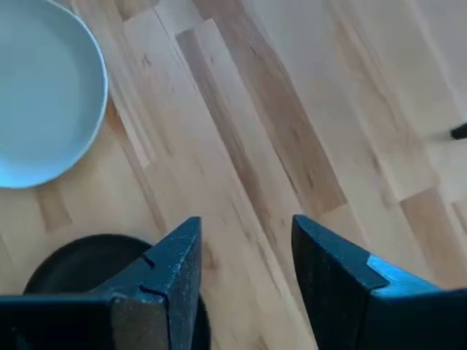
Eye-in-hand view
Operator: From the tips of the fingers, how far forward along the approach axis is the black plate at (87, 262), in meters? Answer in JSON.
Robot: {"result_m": 0.174}
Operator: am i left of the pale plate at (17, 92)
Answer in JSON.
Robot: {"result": false}
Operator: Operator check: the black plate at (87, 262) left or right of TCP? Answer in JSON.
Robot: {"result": "left"}
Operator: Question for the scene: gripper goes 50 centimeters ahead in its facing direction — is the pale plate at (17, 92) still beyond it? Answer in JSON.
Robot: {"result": false}
